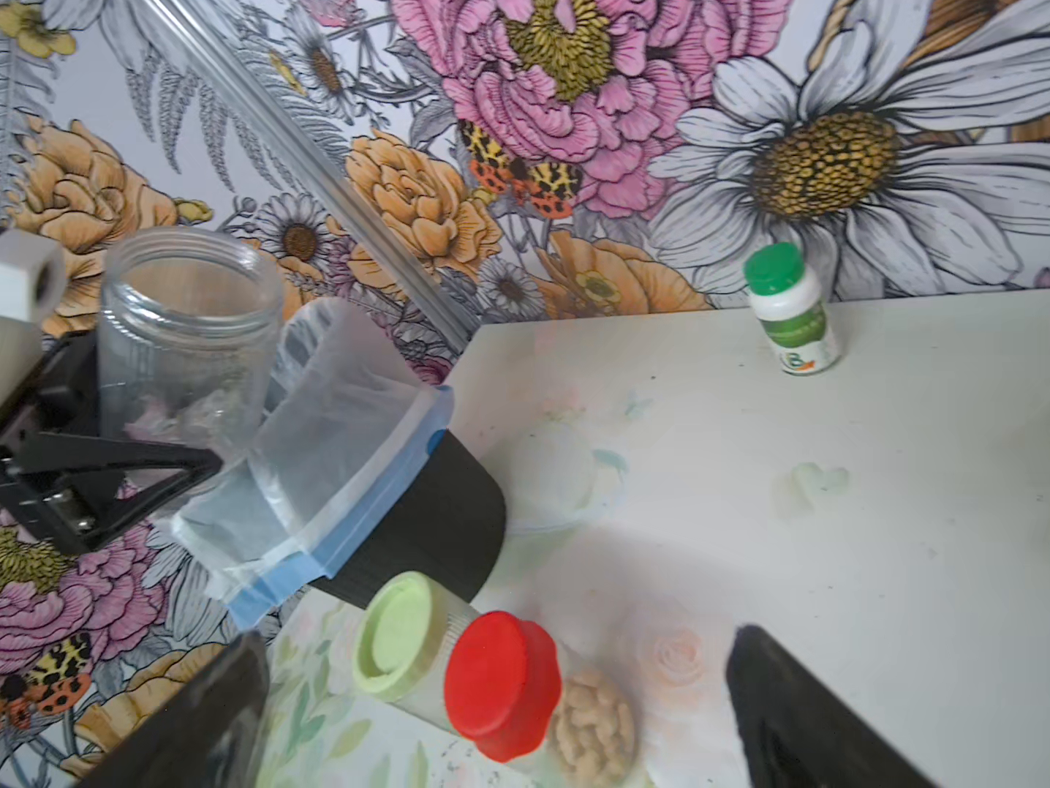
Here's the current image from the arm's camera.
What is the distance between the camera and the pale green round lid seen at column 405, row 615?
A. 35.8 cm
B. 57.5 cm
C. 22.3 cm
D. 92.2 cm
A. 35.8 cm
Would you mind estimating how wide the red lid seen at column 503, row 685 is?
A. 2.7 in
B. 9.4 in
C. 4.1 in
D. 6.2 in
A. 2.7 in
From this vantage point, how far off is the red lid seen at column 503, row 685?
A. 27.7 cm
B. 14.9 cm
A. 27.7 cm
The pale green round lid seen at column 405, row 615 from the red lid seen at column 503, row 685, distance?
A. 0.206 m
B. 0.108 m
B. 0.108 m
